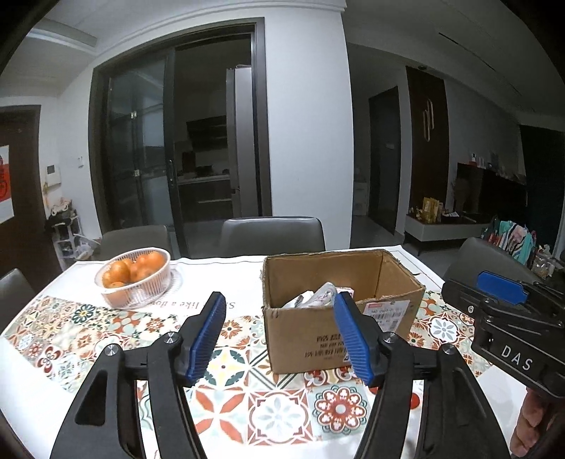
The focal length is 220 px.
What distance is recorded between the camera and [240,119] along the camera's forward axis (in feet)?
4.65

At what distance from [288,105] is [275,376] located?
4.767ft

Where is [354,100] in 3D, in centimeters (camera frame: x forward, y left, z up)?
(291.2, -123.4, 231.9)

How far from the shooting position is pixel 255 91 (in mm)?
1206

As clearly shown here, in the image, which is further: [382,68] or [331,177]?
[382,68]

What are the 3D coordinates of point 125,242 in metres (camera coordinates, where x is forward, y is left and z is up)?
(0.707, 0.617, -0.009)

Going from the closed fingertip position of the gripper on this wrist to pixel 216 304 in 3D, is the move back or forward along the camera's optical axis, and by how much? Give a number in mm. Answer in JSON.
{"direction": "back", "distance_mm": 24}

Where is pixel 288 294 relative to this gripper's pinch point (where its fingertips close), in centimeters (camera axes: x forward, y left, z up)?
(27.9, -1.7, -6.9)

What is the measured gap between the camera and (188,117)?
2941mm

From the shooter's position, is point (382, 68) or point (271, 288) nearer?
point (271, 288)

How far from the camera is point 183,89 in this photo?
266.6cm

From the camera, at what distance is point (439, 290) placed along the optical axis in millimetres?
467

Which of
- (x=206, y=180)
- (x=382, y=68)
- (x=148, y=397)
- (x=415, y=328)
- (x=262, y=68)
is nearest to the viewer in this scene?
(x=148, y=397)

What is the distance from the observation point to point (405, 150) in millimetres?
2222

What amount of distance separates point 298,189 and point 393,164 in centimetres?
200.5

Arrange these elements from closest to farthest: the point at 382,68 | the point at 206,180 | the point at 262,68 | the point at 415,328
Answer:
the point at 415,328 < the point at 262,68 < the point at 382,68 < the point at 206,180

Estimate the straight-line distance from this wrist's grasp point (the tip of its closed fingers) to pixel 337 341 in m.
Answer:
0.20

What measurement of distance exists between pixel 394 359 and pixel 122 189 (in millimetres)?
2051

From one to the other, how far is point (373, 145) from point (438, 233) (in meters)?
1.88

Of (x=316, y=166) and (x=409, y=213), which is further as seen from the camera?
(x=409, y=213)

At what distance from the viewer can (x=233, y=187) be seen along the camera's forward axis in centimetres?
168.8

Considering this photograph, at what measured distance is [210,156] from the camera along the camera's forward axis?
3.35 m

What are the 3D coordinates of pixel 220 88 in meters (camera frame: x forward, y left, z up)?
(2.774, 0.949, 2.443)

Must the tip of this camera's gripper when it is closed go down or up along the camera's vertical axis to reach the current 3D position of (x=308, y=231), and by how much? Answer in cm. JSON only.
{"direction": "up", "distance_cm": 6.6}

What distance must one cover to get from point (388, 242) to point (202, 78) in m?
3.57

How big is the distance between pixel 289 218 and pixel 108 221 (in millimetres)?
1767

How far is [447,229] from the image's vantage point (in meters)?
2.00
